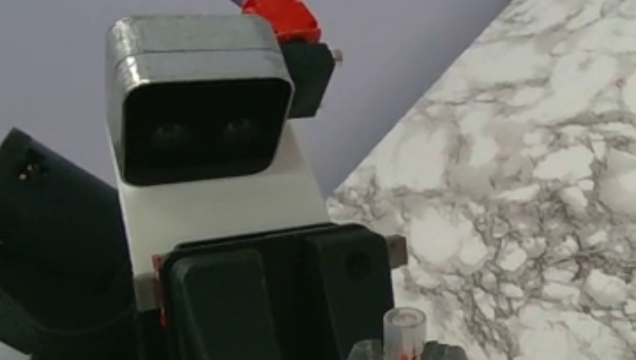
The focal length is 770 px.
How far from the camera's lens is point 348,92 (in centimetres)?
85.7

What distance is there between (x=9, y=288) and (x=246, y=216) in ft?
0.300

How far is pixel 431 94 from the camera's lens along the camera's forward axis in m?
0.833

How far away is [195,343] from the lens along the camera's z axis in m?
0.193

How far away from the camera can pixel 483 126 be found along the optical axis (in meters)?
0.720

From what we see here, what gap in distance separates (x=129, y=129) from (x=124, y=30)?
0.023m

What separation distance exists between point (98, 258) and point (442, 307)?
35.3cm

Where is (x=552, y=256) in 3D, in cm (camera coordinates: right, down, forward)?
(16.9, 5.5, 53.6)

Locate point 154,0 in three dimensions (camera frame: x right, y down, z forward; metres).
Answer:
(-0.145, -0.162, 0.759)

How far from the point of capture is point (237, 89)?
0.197 metres

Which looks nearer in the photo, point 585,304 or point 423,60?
point 585,304

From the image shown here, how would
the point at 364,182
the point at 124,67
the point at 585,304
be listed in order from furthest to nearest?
the point at 364,182, the point at 585,304, the point at 124,67

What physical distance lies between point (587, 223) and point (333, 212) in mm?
309

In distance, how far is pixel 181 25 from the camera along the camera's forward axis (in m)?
0.200

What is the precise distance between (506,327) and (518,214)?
0.112 metres

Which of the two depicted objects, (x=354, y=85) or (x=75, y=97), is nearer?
(x=75, y=97)

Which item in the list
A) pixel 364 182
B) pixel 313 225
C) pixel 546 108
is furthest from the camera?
pixel 364 182

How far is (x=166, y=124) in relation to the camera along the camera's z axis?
0.200 metres

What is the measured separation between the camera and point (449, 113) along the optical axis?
0.781 m

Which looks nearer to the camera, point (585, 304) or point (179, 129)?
point (179, 129)

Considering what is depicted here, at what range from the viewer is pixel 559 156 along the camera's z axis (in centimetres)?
61.5

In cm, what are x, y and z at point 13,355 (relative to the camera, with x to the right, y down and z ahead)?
(-11.7, 6.9, 31.5)

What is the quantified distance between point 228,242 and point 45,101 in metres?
0.572
